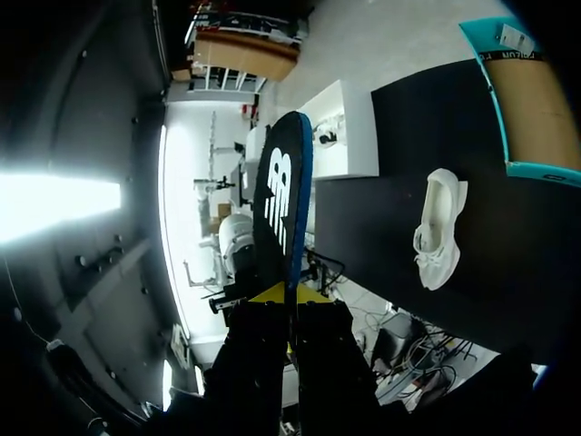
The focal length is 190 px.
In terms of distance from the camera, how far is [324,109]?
2.109ft

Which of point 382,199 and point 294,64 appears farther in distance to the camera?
point 294,64

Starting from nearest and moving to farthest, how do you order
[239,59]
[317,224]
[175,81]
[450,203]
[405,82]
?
1. [450,203]
2. [405,82]
3. [317,224]
4. [239,59]
5. [175,81]

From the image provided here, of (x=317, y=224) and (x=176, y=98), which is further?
(x=176, y=98)

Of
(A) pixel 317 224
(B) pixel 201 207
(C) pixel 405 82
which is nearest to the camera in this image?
(C) pixel 405 82

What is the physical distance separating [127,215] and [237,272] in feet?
15.52

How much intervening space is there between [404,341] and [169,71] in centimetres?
588.5

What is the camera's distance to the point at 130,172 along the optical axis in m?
3.29

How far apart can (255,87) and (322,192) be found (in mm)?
4688

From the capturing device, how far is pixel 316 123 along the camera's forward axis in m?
0.73

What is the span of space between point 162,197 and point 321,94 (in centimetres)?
463.6

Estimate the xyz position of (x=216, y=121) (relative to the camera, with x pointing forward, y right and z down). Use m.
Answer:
(4.139, -1.889, -2.320)

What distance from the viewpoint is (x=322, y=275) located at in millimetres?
2171

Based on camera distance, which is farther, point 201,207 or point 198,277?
point 198,277

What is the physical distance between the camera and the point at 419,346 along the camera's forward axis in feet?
2.68

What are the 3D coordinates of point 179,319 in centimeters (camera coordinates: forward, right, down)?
(426.1, -327.4, 304.4)

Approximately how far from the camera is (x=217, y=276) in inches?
71.87

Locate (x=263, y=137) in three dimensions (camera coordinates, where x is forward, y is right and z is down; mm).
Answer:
(1662, -263, -706)

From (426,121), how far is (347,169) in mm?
272

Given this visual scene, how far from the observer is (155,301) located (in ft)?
12.86

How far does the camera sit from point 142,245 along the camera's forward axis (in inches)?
132.43

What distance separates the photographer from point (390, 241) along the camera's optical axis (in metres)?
0.54

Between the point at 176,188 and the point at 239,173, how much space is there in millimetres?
2378
